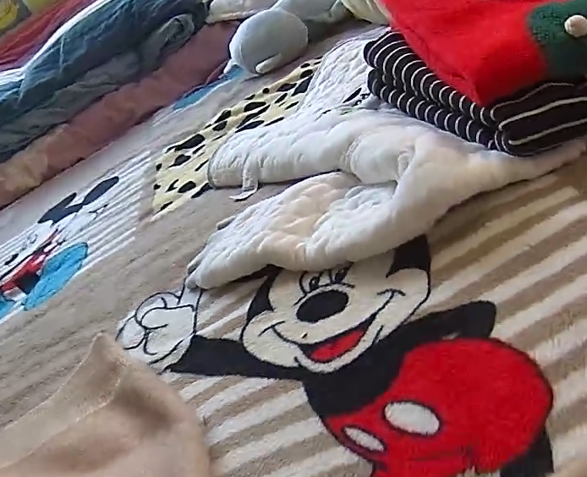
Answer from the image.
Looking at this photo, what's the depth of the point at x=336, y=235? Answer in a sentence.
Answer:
The estimated depth of the point at x=336, y=235 from the camera is 33.9 centimetres.
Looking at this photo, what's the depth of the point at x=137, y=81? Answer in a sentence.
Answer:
The estimated depth of the point at x=137, y=81 from the camera is 113.0 centimetres.
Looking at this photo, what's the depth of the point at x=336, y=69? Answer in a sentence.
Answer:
The estimated depth of the point at x=336, y=69 from the camera is 59.7 centimetres.
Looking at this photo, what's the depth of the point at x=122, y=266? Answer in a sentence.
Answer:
The estimated depth of the point at x=122, y=266 from the camera is 49.6 centimetres.
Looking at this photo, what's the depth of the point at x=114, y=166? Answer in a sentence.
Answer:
The estimated depth of the point at x=114, y=166 from the camera is 85.5 centimetres.
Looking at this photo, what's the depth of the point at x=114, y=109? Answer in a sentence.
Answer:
The estimated depth of the point at x=114, y=109 from the camera is 112.0 centimetres.
